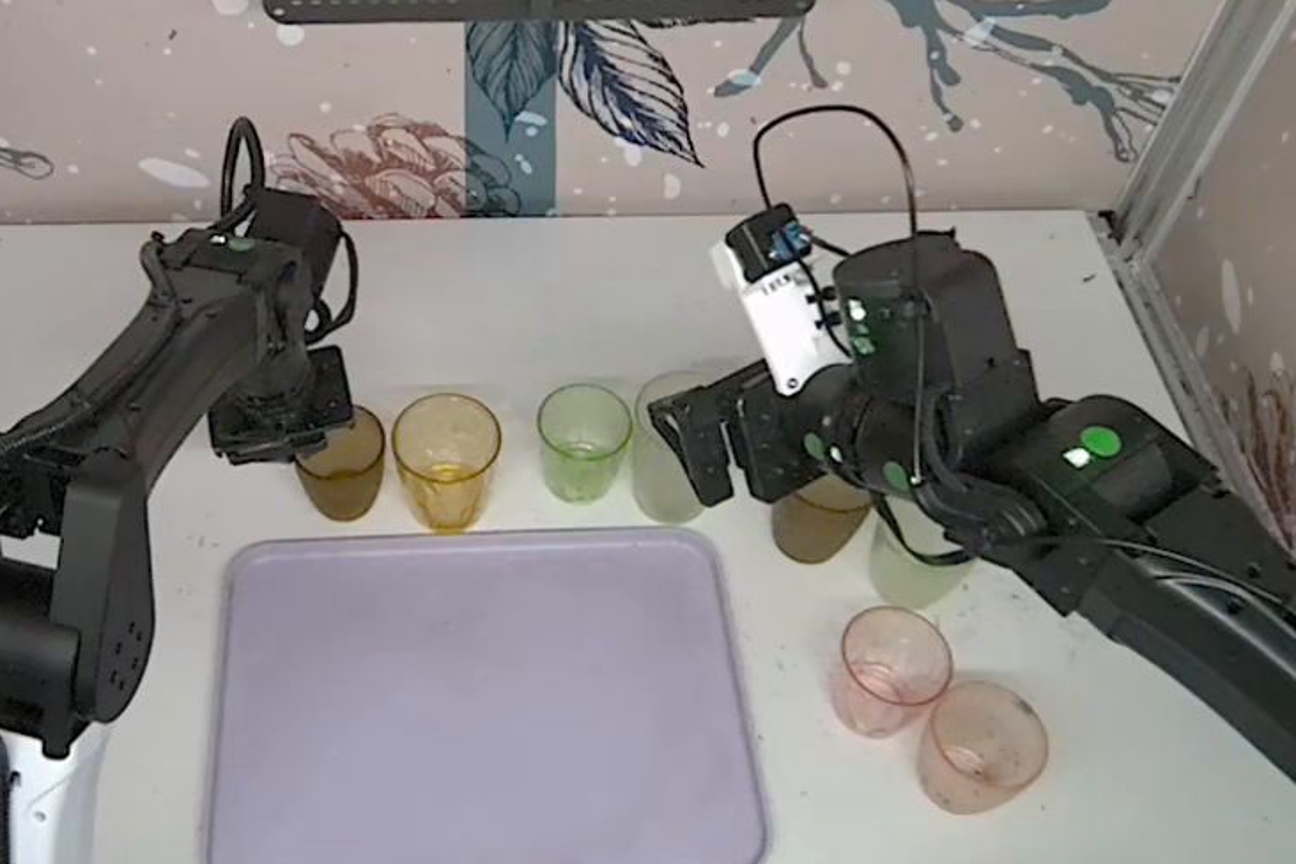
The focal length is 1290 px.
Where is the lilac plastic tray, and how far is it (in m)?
(503, 712), 0.911 m
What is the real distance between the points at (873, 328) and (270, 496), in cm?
60.0
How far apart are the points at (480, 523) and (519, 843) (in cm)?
24.9
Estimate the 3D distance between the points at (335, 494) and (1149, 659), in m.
0.627
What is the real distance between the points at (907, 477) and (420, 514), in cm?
47.2
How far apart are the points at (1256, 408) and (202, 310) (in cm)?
90.9
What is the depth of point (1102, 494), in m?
0.513
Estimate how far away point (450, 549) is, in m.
1.001
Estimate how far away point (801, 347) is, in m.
0.671
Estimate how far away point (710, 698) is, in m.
0.922
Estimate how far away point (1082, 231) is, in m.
1.238
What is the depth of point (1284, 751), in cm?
53.6
